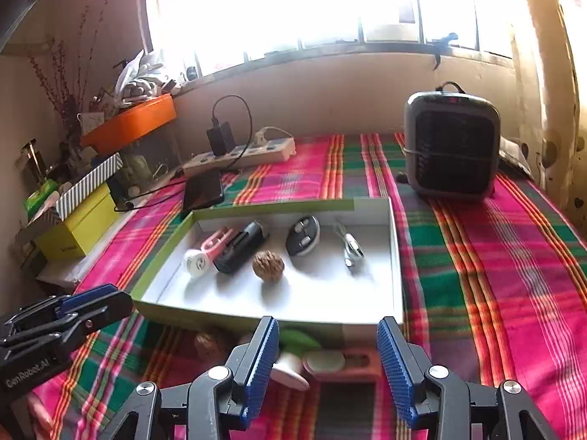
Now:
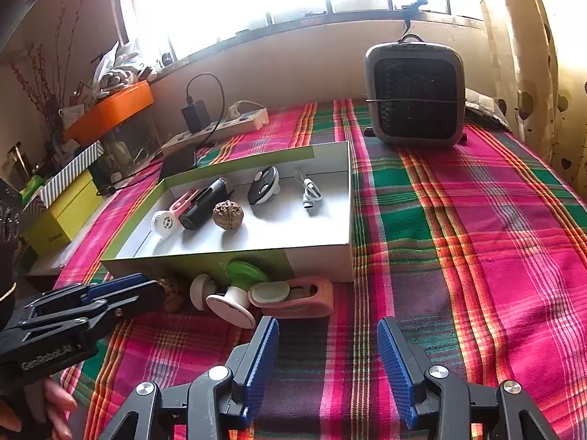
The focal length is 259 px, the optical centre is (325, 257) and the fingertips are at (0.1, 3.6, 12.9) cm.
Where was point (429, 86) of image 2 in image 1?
[467, 142]
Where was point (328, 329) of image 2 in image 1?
[375, 394]
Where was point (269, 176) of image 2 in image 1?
[310, 228]
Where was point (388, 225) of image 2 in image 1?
[427, 291]
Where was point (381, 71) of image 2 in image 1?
[422, 123]
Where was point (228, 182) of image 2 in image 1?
[263, 226]
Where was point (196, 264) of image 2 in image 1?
[245, 324]
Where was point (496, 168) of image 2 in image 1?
[521, 226]
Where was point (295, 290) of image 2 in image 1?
[349, 360]
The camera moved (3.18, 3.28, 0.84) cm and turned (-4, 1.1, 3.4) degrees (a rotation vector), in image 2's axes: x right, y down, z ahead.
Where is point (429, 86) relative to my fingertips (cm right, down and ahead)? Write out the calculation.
Same point in image 1: (467, 142)
Lens distortion: too large to triangulate
Depth by eye ≈ 21.6 cm
Right of the camera ≈ 11.2 cm
Down from the camera ≈ -18.4 cm
From the fingertips = (right, down, depth) − fingertips = (11.2, -18.4, 21.6) − (0.1, 3.6, 12.9) = (11.1, -22.0, 8.7) cm
Between the fingers? no
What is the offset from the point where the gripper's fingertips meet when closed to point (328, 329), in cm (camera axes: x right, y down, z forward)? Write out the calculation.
Same point in image 1: (375, 394)
Lens distortion: too large to triangulate
Depth by eye ≈ 14.3 cm
Right of the camera = (x − centre x) × depth ÷ focal length = (328 − 325) × 14.3 ÷ 259 = 0.2 cm
Down from the camera = (y − centre y) × depth ÷ focal length = (329 − 257) × 14.3 ÷ 259 = 4.0 cm
From the fingertips = (right, down, depth) − fingertips = (0.2, 4.0, 14.3) − (0.1, 3.6, 12.9) = (0.1, 0.4, 1.4) cm
Between the fingers? maybe
